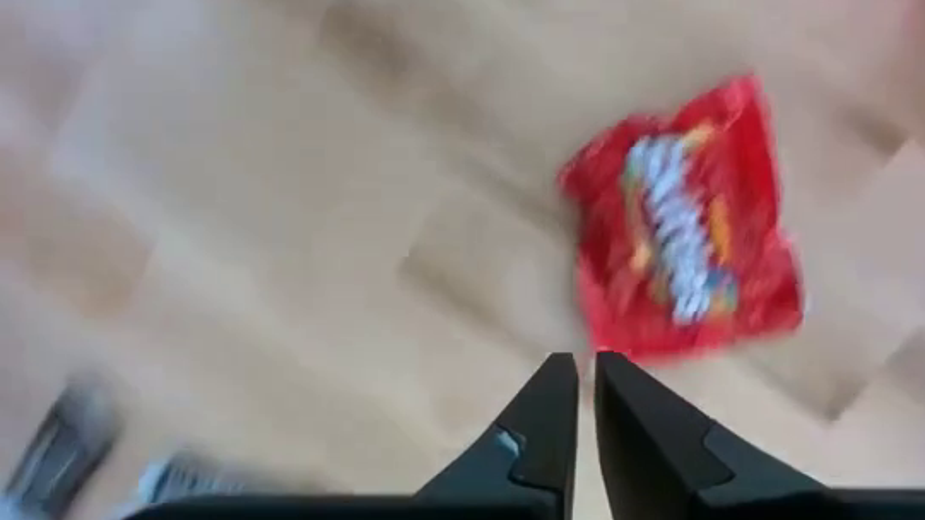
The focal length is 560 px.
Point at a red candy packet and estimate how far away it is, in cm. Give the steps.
Position in the image: (645, 325)
Opposite edges: (655, 117), (701, 349)
Span in the image = √((701 − 655)² + (349 − 117)²) = 237 px
Actual span ≈ 7.6 cm
Depth = focal length × actual span / span in the image = 560 × 7.6 / 237 = 18.0 cm
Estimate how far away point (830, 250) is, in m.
0.180
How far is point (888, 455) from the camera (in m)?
0.192
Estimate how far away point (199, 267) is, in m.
0.202
